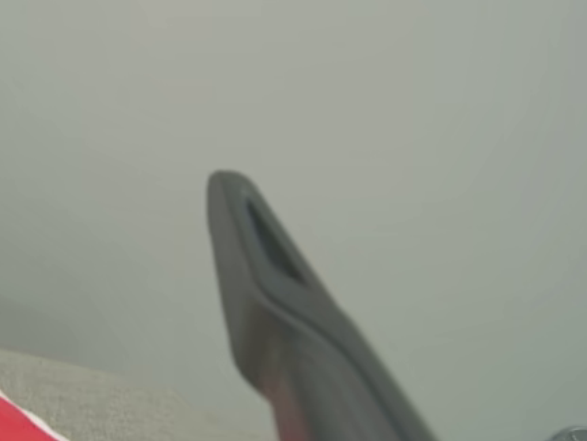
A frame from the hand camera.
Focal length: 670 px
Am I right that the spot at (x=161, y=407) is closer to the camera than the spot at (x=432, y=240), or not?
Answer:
yes
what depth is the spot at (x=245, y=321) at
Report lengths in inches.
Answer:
roughly 3.5 inches
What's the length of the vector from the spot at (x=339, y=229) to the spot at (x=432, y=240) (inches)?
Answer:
roughly 3.6 inches
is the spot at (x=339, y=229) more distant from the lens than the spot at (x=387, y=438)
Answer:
yes
